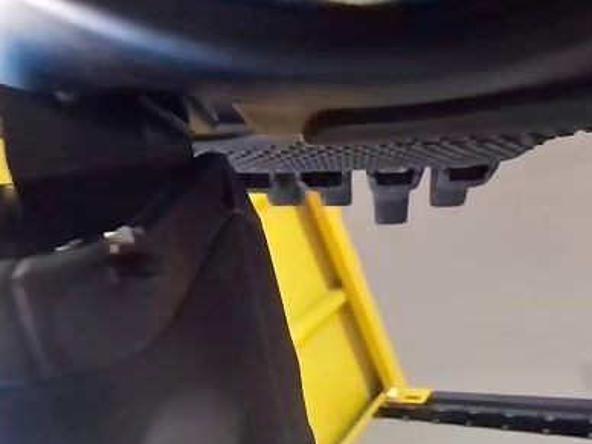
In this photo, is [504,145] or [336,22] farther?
[504,145]

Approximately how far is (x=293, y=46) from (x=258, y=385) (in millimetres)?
48

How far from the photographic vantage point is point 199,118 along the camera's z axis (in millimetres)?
66

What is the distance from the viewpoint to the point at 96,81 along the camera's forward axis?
60mm

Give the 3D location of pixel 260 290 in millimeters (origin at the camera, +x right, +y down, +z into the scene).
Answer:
(-6, 11, 71)

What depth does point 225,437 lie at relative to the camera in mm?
65

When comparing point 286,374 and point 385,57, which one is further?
point 286,374

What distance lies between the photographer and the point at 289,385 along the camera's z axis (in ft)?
0.257

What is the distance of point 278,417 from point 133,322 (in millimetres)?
30

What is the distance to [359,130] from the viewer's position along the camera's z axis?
6.6 cm

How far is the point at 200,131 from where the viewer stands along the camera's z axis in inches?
2.77

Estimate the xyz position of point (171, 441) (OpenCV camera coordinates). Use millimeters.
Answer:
(-17, 29, 61)

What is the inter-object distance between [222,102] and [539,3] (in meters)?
0.040

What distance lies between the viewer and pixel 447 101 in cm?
6.2

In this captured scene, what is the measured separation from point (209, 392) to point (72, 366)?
0.058 ft

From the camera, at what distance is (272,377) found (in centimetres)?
7.2

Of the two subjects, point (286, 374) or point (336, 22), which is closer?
point (336, 22)

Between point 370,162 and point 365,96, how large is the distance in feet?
0.089

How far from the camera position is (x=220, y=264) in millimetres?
65

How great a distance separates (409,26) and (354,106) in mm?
11

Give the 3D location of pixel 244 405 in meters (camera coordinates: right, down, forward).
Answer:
(-0.008, 0.027, 0.067)
